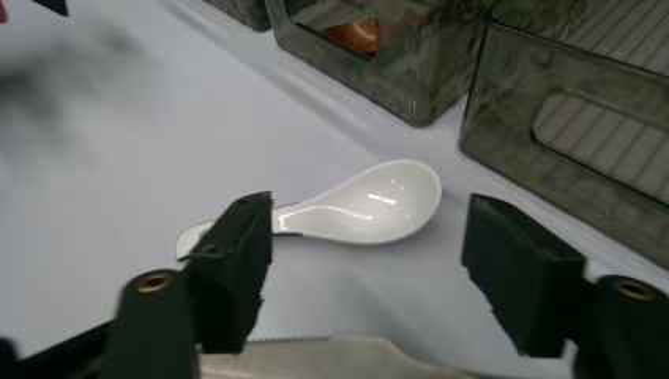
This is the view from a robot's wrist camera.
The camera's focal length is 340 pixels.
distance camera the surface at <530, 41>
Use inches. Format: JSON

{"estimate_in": 4.9}

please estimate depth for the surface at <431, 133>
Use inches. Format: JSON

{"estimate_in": 8.0}

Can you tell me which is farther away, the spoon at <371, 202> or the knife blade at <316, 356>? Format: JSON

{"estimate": "spoon"}

